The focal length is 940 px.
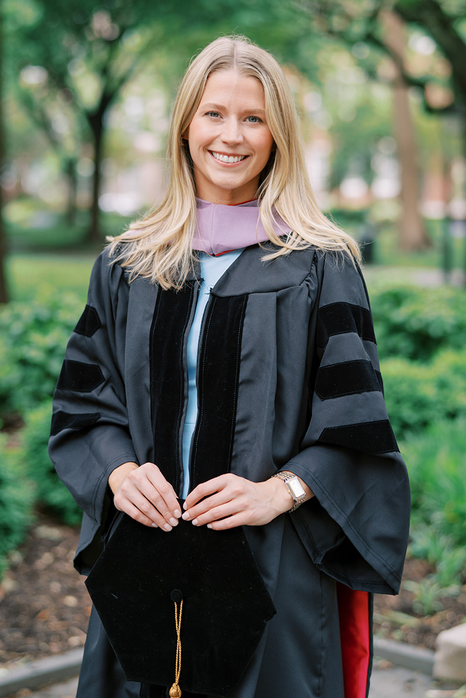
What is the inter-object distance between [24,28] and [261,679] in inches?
820

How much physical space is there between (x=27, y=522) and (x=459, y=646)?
233 centimetres

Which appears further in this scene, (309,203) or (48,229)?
(48,229)

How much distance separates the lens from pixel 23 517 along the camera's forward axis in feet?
16.2

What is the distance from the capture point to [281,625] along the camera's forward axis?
2.07 metres

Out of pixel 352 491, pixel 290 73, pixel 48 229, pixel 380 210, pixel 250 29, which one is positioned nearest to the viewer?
pixel 352 491

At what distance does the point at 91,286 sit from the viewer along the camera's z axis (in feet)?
7.43

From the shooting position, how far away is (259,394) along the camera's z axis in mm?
2032

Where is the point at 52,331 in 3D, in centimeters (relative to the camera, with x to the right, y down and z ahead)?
(-125, -12, 654)

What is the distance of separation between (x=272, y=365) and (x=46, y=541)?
11.4 feet

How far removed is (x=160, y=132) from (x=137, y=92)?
7.68 ft

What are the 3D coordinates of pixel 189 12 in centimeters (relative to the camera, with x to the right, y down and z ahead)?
(-84, -641, 1787)

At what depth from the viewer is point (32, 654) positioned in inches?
162

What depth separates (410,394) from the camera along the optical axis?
20.7 feet

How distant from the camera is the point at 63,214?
51.2m

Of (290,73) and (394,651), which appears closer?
(394,651)

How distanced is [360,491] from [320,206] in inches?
29.3

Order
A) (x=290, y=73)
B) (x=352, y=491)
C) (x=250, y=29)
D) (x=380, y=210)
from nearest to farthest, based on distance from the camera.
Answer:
(x=352, y=491)
(x=250, y=29)
(x=290, y=73)
(x=380, y=210)

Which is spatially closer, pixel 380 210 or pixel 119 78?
pixel 119 78

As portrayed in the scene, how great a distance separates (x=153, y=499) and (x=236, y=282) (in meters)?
0.52

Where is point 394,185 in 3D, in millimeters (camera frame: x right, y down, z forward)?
(13622, -13830, 79885)

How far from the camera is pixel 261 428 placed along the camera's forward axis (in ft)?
6.63

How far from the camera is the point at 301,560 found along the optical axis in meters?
2.09
